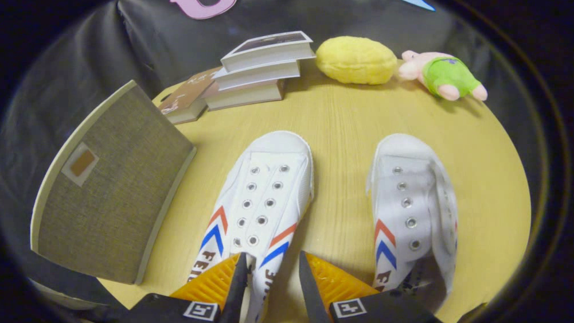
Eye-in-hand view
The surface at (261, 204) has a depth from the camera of 15.5cm.
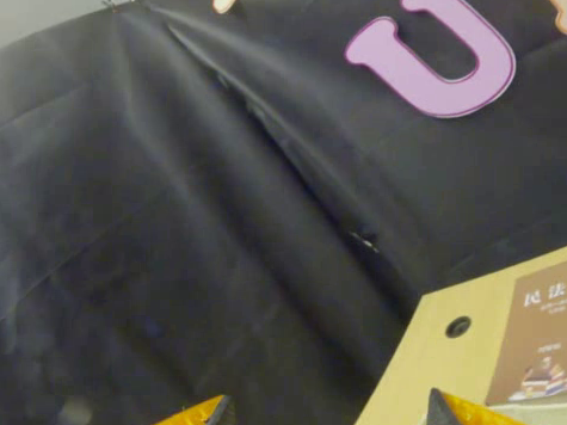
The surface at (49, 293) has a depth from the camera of 64.0cm.
